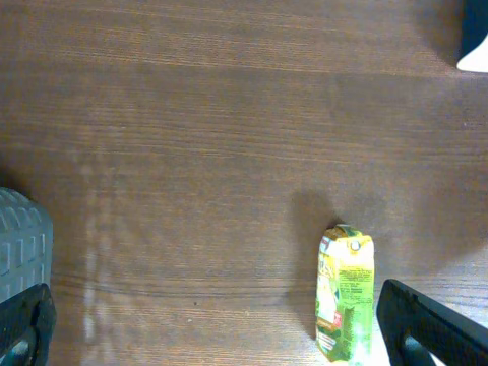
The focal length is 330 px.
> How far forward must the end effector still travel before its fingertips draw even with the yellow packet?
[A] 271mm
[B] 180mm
[B]
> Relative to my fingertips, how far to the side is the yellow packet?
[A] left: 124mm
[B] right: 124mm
[B]
